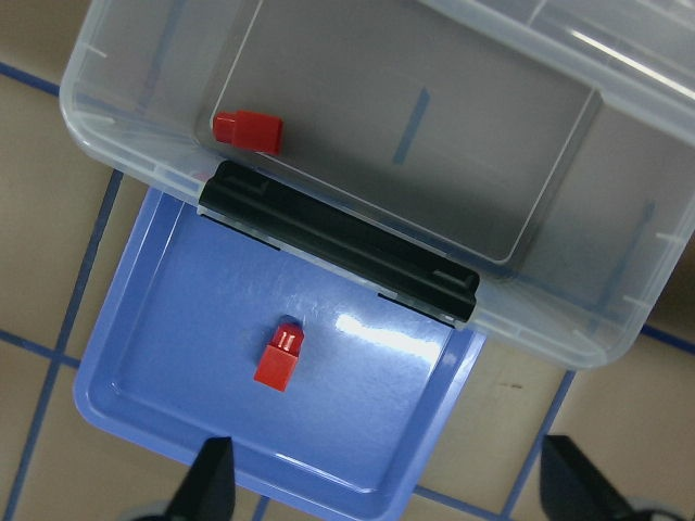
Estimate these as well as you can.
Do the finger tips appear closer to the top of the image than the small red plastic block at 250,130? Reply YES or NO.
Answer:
NO
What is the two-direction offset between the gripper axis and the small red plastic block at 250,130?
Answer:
Left by 9.7 cm, then up by 14.1 cm
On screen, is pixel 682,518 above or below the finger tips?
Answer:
Below
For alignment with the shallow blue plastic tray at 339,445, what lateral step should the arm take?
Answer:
Left by 2.4 cm
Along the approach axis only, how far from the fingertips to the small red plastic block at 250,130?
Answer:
Roughly 28.1 cm
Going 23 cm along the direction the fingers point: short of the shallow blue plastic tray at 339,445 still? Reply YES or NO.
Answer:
YES
